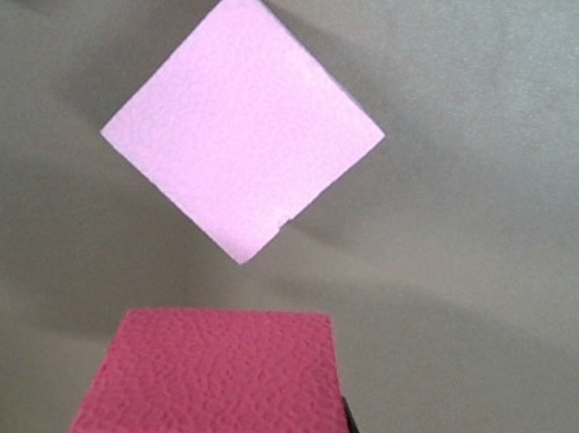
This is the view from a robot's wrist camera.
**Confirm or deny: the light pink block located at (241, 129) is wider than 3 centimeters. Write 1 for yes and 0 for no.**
1

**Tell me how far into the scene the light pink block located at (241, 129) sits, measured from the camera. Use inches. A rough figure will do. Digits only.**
7

